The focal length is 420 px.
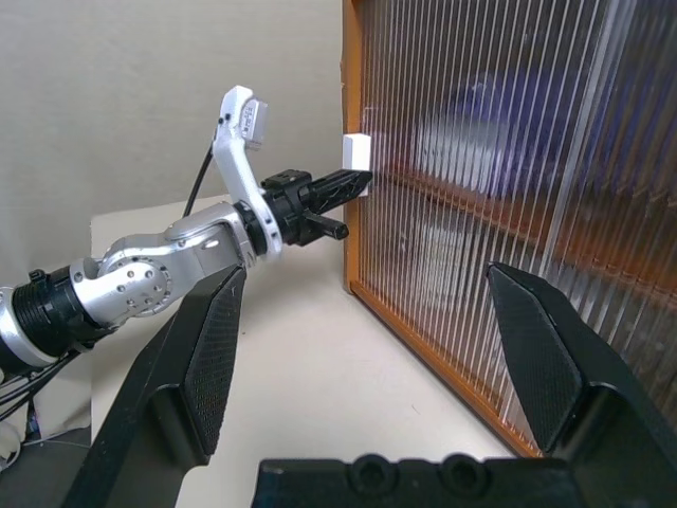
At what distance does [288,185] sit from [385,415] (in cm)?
19.6

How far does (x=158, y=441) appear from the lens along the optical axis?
67 mm

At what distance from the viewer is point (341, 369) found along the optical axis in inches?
14.49

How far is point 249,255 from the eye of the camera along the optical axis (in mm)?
316

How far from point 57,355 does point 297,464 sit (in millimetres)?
278

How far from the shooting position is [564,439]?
0.073 meters

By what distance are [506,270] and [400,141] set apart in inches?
10.00

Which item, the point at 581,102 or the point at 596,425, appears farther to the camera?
the point at 581,102

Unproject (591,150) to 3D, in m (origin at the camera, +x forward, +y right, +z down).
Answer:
(0.198, 0.125, -0.048)

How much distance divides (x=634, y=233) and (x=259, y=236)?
23.0 cm

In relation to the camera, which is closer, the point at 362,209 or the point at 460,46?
the point at 460,46

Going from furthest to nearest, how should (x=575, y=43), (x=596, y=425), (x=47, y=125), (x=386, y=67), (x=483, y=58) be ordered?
(x=47, y=125), (x=386, y=67), (x=483, y=58), (x=575, y=43), (x=596, y=425)

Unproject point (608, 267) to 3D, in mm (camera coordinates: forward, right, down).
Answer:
(206, 138, 8)

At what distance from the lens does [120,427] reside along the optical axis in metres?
0.062

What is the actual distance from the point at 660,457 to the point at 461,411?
0.942 ft

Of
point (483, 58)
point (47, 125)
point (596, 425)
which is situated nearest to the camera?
point (596, 425)

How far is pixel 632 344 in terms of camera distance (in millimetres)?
207

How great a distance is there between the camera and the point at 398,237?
370 millimetres

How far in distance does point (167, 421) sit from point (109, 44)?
3.333 feet

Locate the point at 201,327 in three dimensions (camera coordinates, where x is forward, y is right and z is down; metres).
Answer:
(0.079, -0.025, 0.015)

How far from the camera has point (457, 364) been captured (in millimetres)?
329

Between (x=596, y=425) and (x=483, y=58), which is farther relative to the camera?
(x=483, y=58)

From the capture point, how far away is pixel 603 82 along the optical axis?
0.614ft
